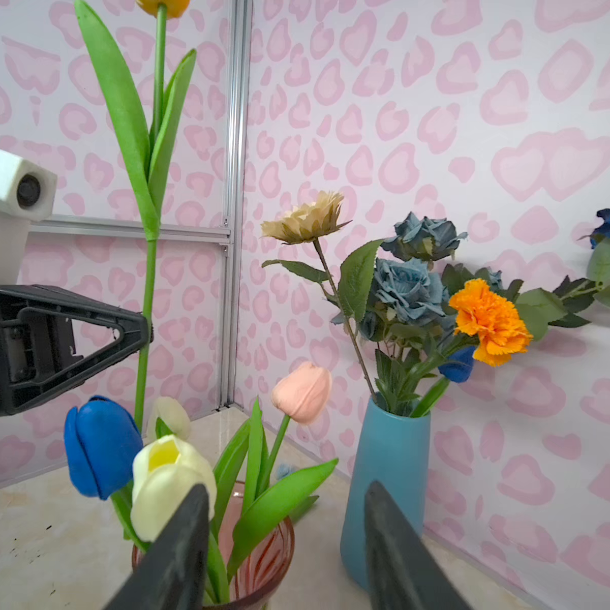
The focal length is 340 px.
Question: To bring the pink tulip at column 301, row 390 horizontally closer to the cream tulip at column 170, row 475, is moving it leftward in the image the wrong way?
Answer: no

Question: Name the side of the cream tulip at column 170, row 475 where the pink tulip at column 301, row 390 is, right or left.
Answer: right

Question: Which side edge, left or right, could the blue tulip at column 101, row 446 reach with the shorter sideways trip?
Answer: left

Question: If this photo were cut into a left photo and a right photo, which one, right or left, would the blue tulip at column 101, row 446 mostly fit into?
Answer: left

